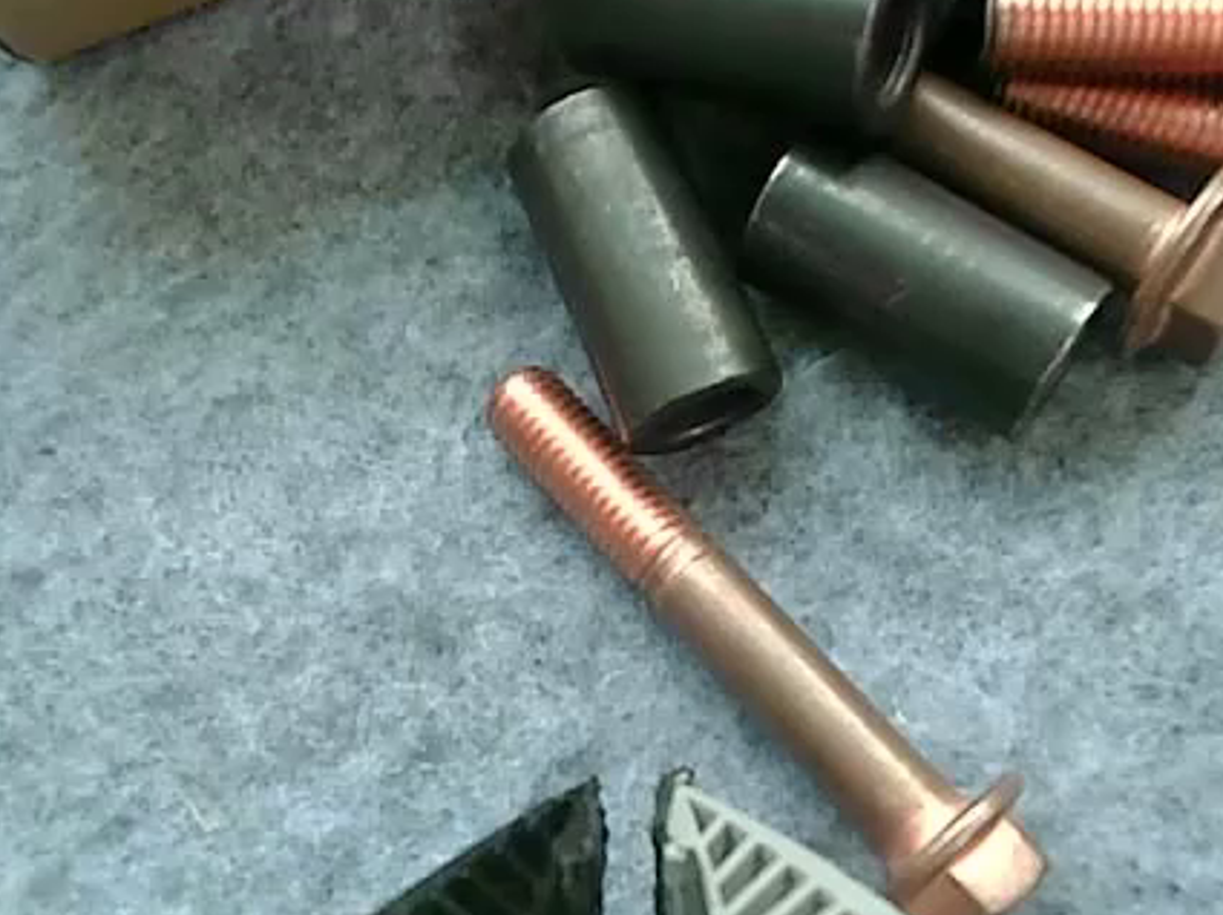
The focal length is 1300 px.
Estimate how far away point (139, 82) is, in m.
0.158
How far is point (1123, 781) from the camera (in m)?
0.131
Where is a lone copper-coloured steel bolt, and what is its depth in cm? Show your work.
Position in the image: (752, 622)
Edges: (559, 377), (1013, 904)
Span in the image = √((1013 − 559)² + (904 − 377)²) = 696 px
True span ≈ 7.2 cm
Depth = focal length × true span ÷ span in the image = 1300 × 7.2 ÷ 696 = 13.4 cm
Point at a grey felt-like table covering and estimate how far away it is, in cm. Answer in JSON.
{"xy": [107, 571], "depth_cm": 15.2}
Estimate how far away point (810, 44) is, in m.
0.122
